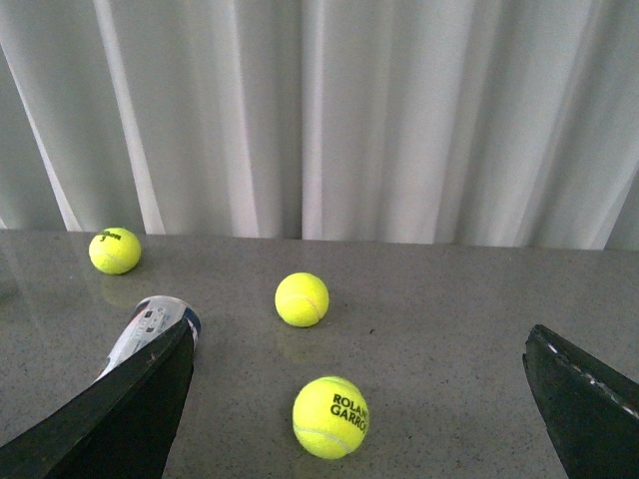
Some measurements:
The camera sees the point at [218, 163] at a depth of 65.8 cm.
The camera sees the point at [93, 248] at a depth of 56.2 cm.
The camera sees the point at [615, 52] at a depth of 55.1 cm.
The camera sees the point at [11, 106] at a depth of 60.7 cm.
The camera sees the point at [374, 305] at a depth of 54.7 cm.
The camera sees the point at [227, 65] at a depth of 54.8 cm.
